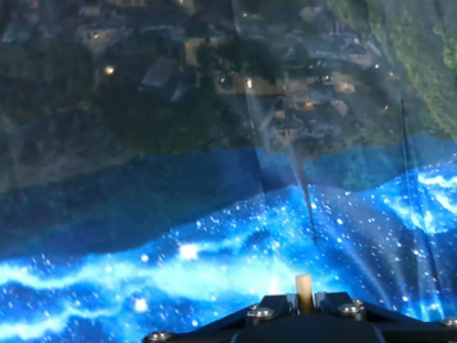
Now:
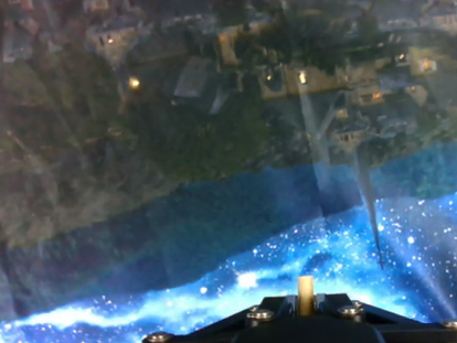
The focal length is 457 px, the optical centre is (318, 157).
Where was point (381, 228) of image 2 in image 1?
[314, 206]
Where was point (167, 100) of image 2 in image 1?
[134, 86]
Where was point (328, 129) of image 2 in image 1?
[268, 125]
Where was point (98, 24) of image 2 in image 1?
[89, 24]
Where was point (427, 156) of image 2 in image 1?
[351, 155]
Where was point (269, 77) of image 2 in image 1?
[223, 80]
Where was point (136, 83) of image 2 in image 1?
[111, 70]
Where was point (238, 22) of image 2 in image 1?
[202, 36]
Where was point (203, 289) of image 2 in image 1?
[144, 257]
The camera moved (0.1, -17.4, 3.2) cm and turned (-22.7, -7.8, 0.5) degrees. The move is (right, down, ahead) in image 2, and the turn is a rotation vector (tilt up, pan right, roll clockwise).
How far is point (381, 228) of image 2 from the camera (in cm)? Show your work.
Same point in image 1: (314, 206)
Lens distortion: small
With the camera's turn undone = (314, 206) rotated by (22.7, 7.8, -0.5) degrees = (378, 20)
Parallax in y = 20 - 228 = -208 px
Pixels from centre = 20 - 157 = -137 px
Depth = (focal length * move down - pixels from centre * move ahead) / parallax = (457 * (-17.4) - (-137) * 3.2) / (-208) = (-7951.8 - (-438.4)) / (-208) = -7513.4 / (-208) = 36.1 cm
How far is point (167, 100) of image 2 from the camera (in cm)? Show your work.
Same point in image 1: (134, 86)
Lens distortion: small
With the camera's turn undone = (134, 86) rotated by (22.7, 7.8, -0.5) degrees = (180, -113)
Parallax in y = -113 - 100 = -213 px
Pixels from centre = -113 - 157 = -270 px
Depth = (focal length * move down - pixels from centre * move ahead) / parallax = (457 * (-17.4) - (-270) * 3.2) / (-213) = (-7951.8 - (-864)) / (-213) = -7087.8 / (-213) = 33.3 cm
